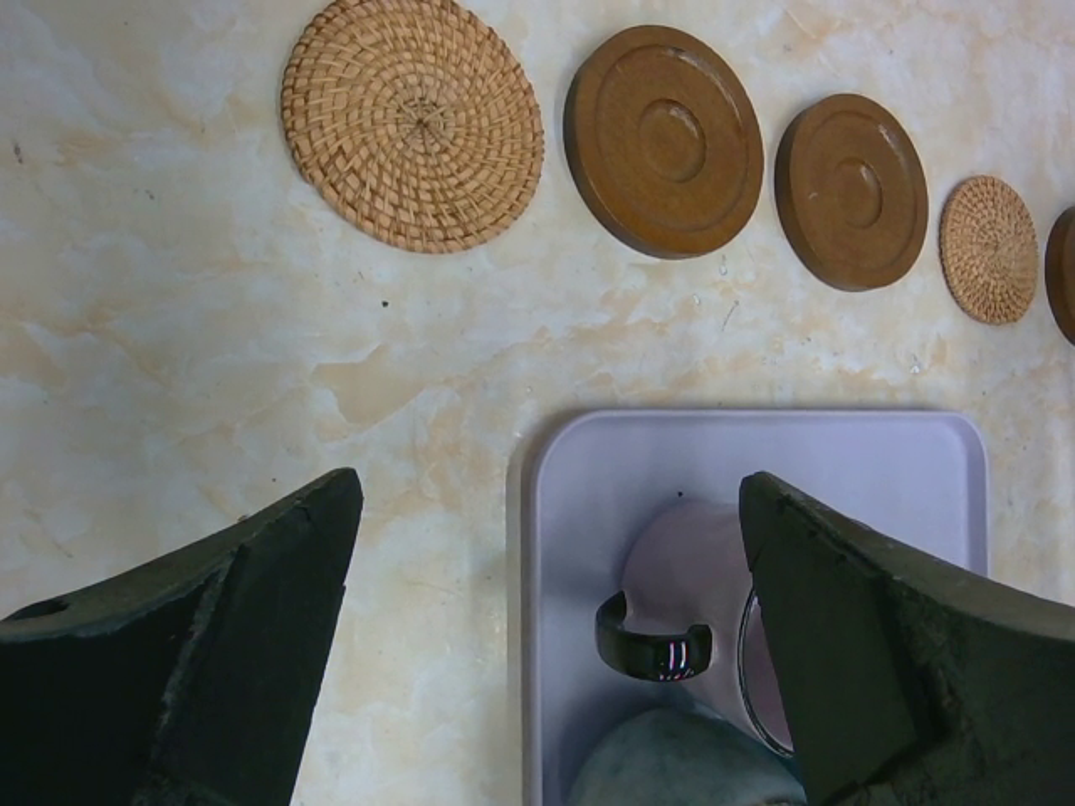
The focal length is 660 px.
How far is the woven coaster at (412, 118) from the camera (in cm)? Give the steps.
Actual size ≈ 10.6 cm
Edge pixels: (284, 126), (541, 126)
Apparent size = 541 - 284 = 257 px
Distance = focal length * actual size / apparent size = 660 * 10.6 / 257 = 27.2 cm
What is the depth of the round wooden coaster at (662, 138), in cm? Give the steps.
Actual size ≈ 10.6 cm
Edge pixels: (611, 39), (715, 248)
Apparent size = sqrt((715 - 611)^2 + (248 - 39)^2) = 233 px
Distance = focal length * actual size / apparent size = 660 * 10.6 / 233 = 30.0 cm
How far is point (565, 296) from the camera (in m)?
0.293
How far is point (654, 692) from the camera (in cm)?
30.1
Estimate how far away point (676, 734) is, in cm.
25.6
